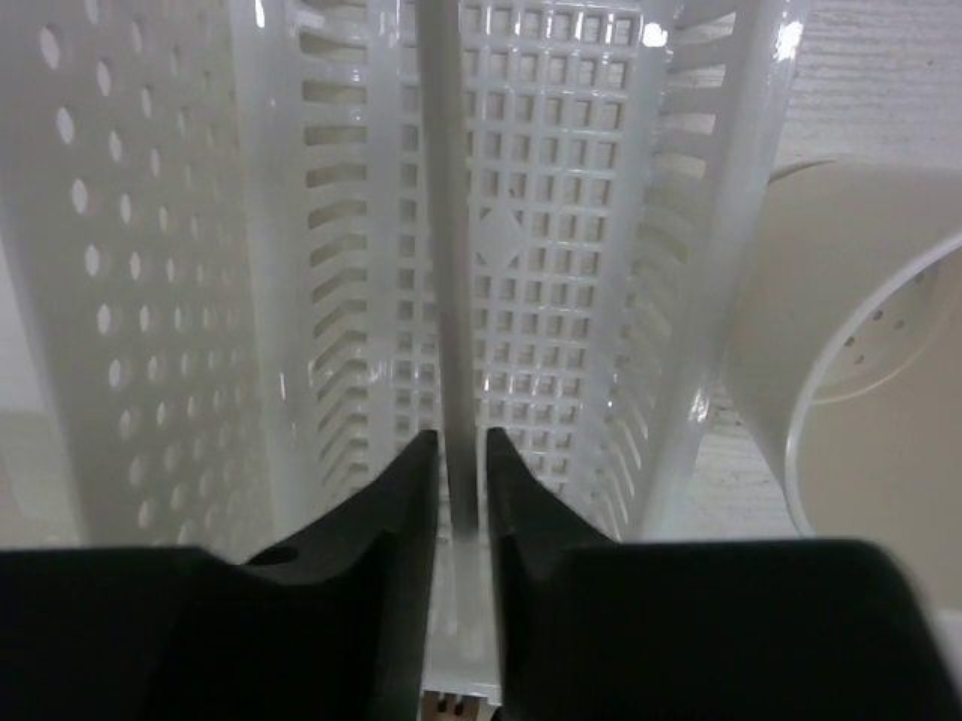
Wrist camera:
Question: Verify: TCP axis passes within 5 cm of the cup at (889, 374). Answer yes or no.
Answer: no

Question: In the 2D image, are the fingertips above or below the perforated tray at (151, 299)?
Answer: below

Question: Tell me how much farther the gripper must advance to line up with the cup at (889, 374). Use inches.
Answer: 1

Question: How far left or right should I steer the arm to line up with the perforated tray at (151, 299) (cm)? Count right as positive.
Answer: -5

